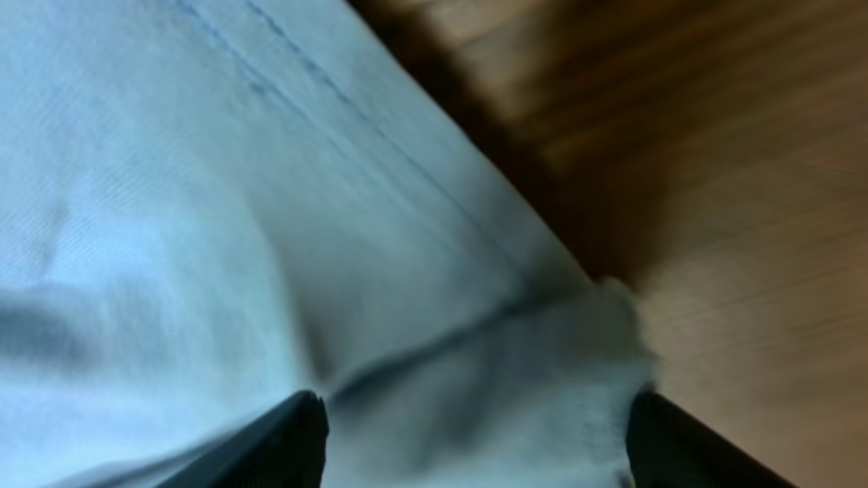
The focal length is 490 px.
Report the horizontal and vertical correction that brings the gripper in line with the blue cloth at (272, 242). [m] 0.04 to the left and 0.03 up
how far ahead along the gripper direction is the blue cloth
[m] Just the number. 0.02
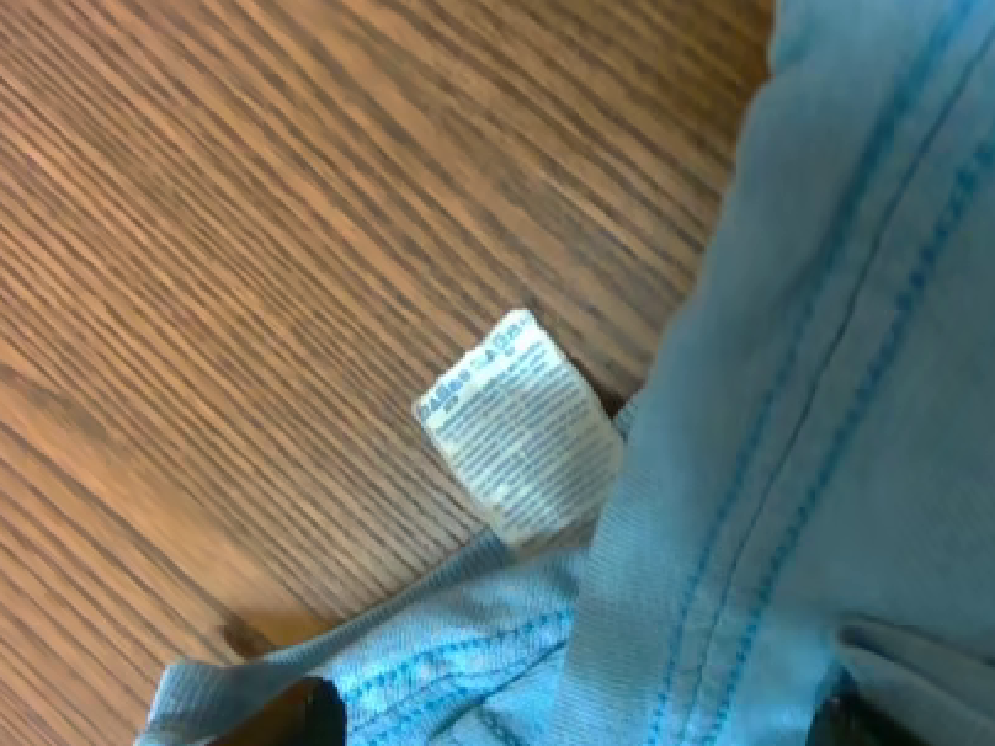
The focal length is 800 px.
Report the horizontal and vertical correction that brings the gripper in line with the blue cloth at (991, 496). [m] 0.05 to the right and 0.02 up
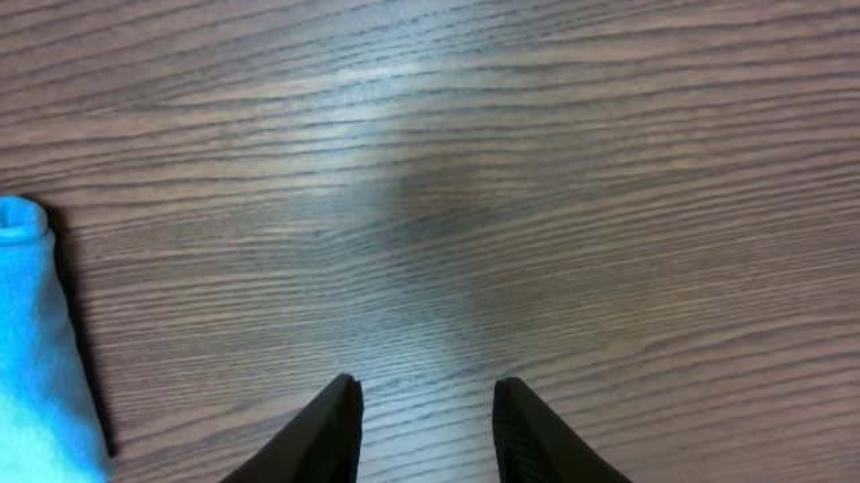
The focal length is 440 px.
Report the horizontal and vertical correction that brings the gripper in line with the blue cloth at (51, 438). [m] 0.19 to the left and 0.11 down
